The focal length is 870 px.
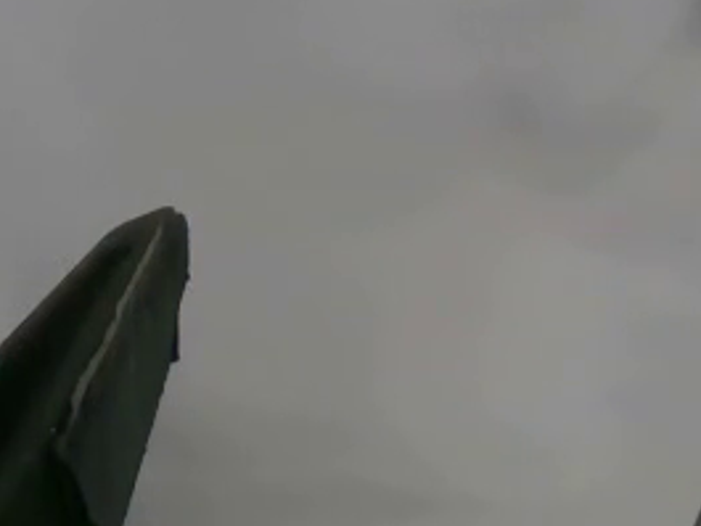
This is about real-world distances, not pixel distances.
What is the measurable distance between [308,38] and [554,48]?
6.6 cm

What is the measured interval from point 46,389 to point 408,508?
36.0 cm

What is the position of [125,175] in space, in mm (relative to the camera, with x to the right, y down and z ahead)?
(-73, -29, 298)

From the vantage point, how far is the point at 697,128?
219 millimetres

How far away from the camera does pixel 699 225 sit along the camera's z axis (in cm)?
24.3

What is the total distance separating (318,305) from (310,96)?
9.7 centimetres

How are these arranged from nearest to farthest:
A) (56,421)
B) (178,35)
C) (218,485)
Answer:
1. (56,421)
2. (178,35)
3. (218,485)

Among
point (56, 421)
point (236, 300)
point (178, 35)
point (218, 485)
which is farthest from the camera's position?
point (218, 485)

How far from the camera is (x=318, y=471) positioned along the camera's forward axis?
42.5 cm

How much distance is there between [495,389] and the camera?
1.089 feet

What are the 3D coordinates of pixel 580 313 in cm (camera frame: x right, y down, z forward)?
(7.8, 1.7, 28.5)

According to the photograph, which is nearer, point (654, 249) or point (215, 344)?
point (654, 249)

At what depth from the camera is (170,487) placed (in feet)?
1.608

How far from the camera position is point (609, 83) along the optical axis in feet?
0.714

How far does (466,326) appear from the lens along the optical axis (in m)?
0.309

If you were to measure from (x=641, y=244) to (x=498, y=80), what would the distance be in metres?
0.070

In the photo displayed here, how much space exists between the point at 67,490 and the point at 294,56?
172mm

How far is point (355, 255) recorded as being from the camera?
296 mm

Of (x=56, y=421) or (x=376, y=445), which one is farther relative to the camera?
(x=376, y=445)

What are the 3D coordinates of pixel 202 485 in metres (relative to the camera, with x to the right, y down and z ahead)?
(-0.077, 0.119, 0.476)

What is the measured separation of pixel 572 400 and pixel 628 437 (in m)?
0.030

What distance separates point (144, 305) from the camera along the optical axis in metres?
0.111
